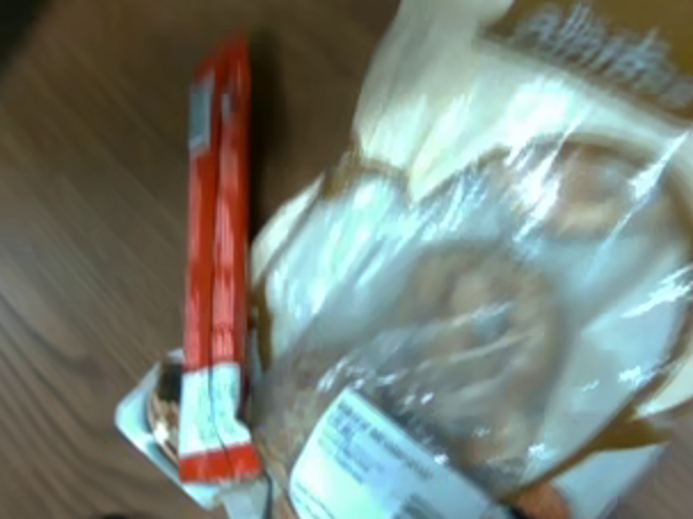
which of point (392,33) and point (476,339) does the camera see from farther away Looks like point (392,33).
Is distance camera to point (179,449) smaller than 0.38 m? yes
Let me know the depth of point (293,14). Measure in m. Somewhere near 0.275 m.
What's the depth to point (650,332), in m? Roughly 0.189 m from the viewpoint.
